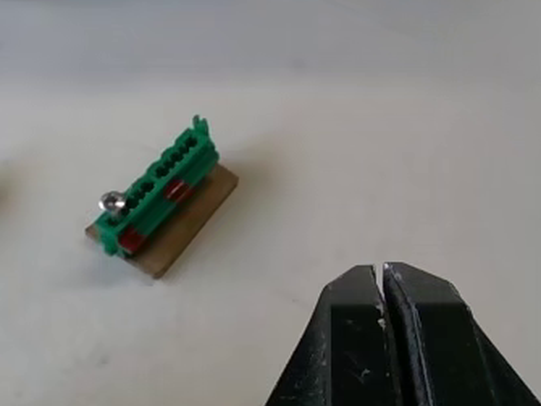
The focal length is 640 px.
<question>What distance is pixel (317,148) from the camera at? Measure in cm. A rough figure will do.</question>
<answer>It's 22 cm away.</answer>
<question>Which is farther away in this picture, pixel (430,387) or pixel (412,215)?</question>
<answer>My answer is pixel (412,215).</answer>
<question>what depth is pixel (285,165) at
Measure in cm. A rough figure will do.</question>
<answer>21 cm, roughly.</answer>
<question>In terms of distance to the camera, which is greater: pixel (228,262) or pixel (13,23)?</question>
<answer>It would be pixel (13,23).</answer>
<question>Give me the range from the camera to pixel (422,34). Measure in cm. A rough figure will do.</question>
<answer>Maybe 25 cm.</answer>
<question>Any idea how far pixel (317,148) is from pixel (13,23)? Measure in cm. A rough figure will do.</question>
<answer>Somewhere around 14 cm.</answer>
